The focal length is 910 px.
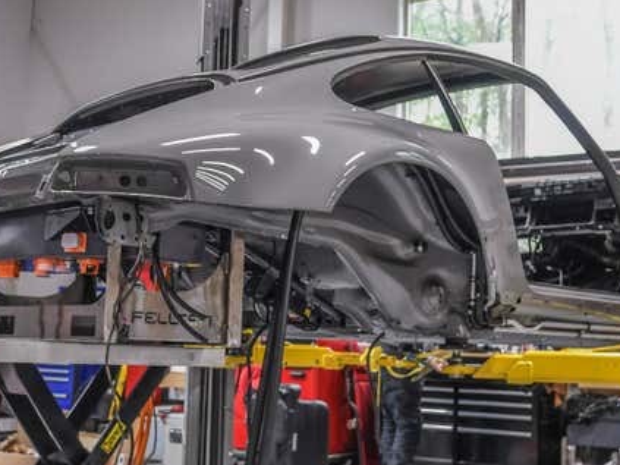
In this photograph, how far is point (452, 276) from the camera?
2.96 metres

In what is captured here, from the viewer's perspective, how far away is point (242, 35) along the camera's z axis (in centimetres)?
432

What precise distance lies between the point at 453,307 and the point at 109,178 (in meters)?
1.32

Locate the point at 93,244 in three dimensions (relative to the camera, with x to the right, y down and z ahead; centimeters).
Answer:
(-60, 3, 250)

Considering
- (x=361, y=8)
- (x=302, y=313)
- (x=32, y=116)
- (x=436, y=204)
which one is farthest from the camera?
(x=32, y=116)

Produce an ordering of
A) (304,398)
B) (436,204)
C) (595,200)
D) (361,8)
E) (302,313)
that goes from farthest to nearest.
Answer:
(361,8)
(304,398)
(595,200)
(302,313)
(436,204)

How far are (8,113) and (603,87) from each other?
689 centimetres

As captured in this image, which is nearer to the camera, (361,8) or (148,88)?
(148,88)

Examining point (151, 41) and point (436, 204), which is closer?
point (436, 204)

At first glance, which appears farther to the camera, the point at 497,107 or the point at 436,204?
the point at 497,107

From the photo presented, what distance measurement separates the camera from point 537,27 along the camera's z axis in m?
8.90

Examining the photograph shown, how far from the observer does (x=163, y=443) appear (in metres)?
8.29

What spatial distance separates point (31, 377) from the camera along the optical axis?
247 centimetres

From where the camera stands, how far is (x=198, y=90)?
2569 millimetres

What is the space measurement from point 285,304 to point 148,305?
442 millimetres

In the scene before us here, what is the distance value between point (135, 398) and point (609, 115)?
6.74 m

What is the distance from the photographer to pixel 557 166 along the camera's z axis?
27.1 feet

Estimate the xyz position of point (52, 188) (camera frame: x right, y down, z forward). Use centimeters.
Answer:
(-61, -10, 215)

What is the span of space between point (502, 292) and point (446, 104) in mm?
634

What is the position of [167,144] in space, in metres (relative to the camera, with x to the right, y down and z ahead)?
(-0.34, -0.21, 2.17)

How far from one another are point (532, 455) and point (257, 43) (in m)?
5.19

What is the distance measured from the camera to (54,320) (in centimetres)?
260

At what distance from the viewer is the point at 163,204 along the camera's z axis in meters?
2.26
